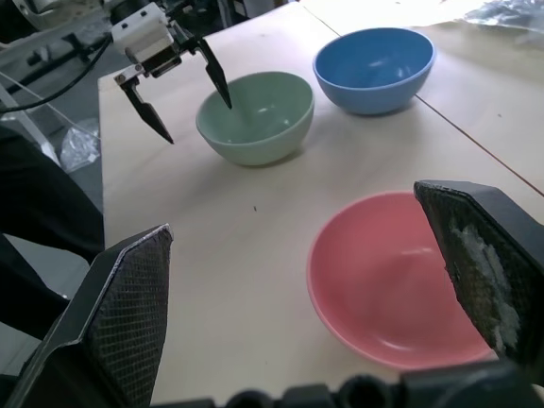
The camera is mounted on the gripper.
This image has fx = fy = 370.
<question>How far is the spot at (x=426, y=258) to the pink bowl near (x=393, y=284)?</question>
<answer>Approximately 3.5 cm</answer>
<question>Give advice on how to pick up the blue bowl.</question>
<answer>Pinch its rim with one finger inside and one outside, then lift it straight up while keeping it level.</answer>
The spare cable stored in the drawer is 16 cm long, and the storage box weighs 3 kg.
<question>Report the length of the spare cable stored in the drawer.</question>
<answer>16 cm</answer>
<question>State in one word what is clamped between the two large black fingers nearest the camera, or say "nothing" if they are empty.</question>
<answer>Nothing</answer>
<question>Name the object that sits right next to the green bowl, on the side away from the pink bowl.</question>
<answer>the blue bowl</answer>
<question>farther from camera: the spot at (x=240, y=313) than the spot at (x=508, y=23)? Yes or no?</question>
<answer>No</answer>
